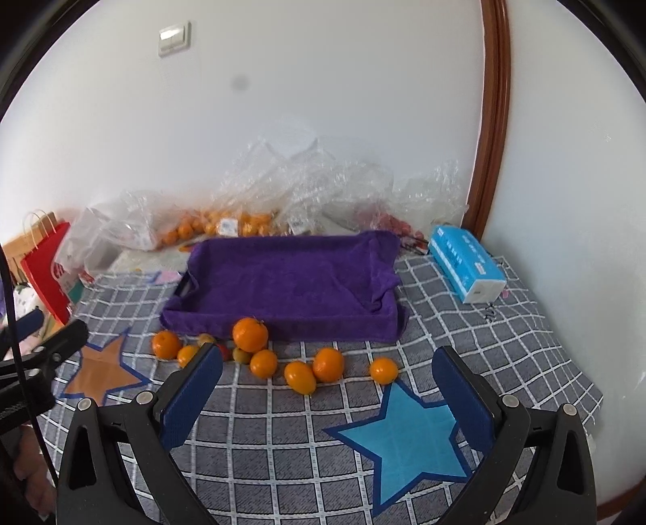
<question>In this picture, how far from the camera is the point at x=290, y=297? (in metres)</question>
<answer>The distance from the camera to the point at x=290, y=297 is 0.379 m.</answer>
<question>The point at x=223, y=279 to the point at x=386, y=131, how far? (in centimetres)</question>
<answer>The point at x=223, y=279 and the point at x=386, y=131 sit about 48.2 cm from each other.</answer>
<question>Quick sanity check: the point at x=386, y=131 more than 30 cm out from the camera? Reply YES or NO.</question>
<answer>YES</answer>
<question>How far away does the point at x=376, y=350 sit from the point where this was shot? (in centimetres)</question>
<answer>Measured from the camera, the point at x=376, y=350 is 30.9 cm away.</answer>
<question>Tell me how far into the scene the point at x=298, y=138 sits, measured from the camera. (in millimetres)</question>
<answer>The point at x=298, y=138 has a depth from the camera of 507 mm.</answer>
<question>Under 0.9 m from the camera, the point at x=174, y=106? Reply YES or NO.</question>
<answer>YES</answer>
